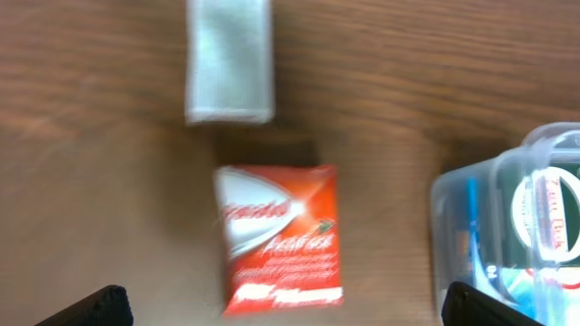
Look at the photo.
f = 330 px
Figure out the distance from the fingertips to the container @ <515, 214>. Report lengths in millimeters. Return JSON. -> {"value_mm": 161}
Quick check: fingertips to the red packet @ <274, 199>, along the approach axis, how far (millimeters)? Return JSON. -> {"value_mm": 96}
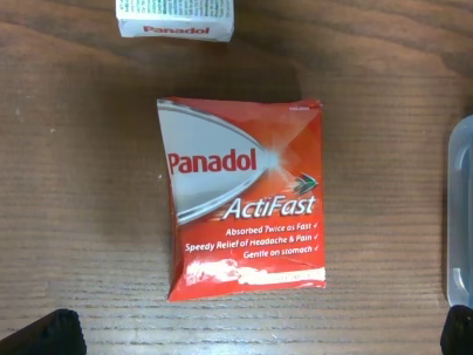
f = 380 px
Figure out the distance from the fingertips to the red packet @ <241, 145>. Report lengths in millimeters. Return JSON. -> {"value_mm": 79}
